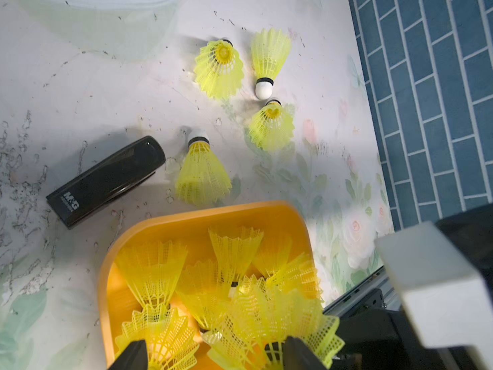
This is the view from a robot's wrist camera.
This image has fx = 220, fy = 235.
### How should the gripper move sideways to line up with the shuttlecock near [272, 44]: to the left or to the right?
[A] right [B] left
A

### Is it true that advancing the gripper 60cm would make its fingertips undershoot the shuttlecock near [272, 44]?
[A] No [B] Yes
A

